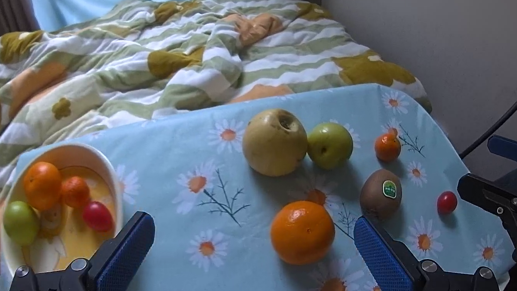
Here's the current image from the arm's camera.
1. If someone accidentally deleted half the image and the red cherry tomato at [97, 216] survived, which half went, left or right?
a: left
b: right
b
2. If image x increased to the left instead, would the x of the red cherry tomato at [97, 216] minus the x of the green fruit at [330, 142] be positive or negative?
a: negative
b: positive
b
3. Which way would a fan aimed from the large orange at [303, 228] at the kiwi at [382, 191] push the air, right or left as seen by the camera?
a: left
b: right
b
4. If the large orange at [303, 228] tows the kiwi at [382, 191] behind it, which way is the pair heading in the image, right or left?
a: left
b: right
a
